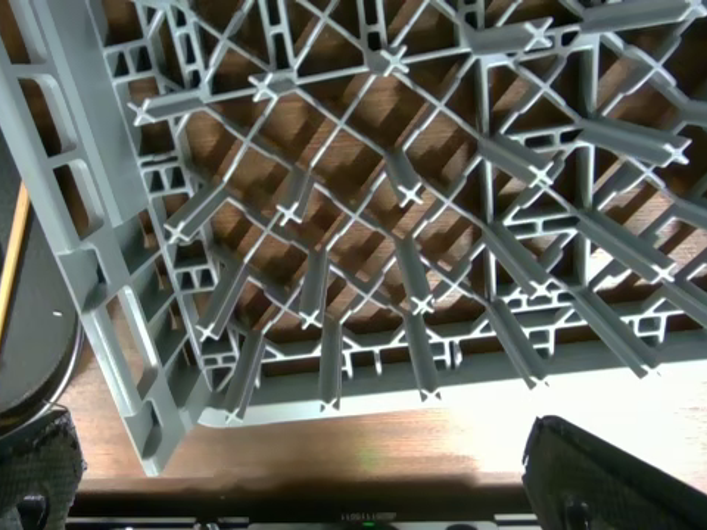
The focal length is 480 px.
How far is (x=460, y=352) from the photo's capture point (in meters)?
0.329

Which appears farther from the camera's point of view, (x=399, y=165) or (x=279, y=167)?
(x=279, y=167)

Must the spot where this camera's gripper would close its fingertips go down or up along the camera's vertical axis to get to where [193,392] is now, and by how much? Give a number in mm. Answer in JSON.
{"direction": "down", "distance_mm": 51}

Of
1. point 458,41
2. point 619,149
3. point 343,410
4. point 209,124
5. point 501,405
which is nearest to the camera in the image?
point 619,149

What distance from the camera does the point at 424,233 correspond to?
0.311 m

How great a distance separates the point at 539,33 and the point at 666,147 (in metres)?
0.070

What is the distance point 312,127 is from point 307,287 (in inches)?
3.85

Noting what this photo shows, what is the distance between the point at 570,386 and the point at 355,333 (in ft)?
0.470

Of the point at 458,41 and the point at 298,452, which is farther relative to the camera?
the point at 298,452

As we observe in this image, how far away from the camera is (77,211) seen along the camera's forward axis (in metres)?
0.244

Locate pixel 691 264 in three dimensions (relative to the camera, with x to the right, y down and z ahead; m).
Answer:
(0.204, 0.000, 0.311)

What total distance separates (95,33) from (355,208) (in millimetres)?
174

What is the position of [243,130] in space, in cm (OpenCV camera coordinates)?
(-6.4, -7.8, 27.1)

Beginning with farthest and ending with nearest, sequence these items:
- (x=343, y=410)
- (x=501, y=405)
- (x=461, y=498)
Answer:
(x=461, y=498), (x=501, y=405), (x=343, y=410)

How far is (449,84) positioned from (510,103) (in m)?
0.040

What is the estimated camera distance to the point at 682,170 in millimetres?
294

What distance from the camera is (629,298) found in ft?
1.075

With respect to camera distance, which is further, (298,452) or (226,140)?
(298,452)

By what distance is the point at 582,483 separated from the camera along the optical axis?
8.2 cm

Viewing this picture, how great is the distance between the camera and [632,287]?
0.324 metres

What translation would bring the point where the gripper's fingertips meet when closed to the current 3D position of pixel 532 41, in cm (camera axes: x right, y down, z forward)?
(7.7, -11.8, 9.1)

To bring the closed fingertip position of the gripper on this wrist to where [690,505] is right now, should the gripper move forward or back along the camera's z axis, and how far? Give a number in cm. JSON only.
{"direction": "back", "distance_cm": 3.0}

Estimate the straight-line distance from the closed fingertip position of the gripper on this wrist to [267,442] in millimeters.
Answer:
314

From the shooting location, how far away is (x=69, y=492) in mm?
88

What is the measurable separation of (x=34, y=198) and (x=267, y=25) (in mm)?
144

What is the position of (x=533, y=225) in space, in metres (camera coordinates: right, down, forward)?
(0.106, -0.023, 0.295)

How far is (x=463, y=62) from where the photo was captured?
26.1 centimetres
